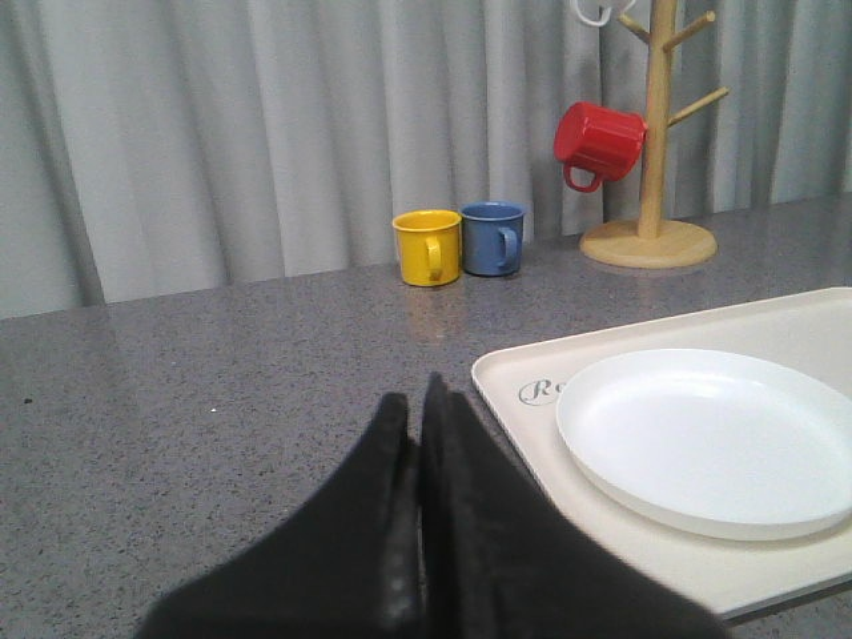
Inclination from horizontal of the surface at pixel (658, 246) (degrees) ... 5
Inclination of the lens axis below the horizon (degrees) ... 24
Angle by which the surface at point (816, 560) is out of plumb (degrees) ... 88
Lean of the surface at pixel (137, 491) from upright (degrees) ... 90
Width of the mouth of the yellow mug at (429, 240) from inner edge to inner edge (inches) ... 2.6
